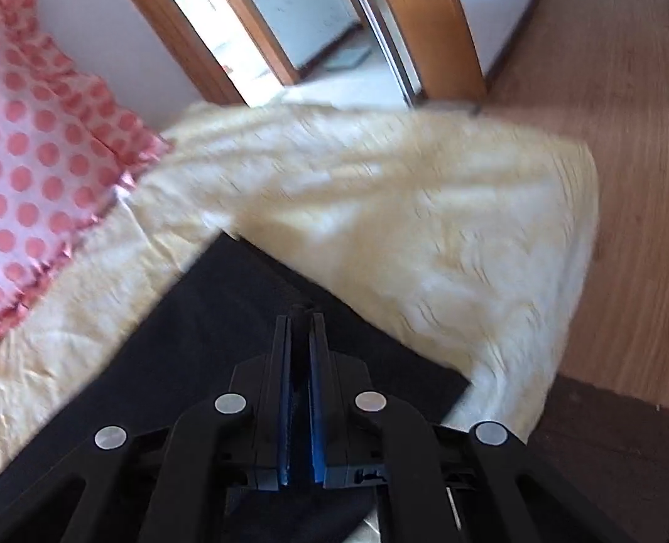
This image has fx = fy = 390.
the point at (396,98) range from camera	173 cm
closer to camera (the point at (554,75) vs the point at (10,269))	The point at (10,269)
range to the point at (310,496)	13 cm
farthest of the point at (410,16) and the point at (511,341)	The point at (410,16)
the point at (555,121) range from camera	122 cm
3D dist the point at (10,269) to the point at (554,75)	190 cm
